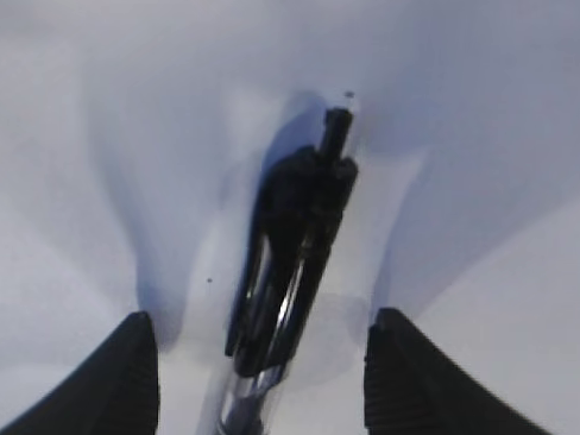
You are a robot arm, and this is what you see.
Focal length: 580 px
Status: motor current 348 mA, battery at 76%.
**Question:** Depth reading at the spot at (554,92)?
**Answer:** 10.3cm

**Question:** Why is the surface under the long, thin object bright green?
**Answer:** It's not green; it's whitish.

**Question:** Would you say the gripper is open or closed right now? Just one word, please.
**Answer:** Open

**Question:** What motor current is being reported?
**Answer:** The reported motor current is 348 mA.

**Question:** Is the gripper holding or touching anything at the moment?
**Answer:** No, nothing.

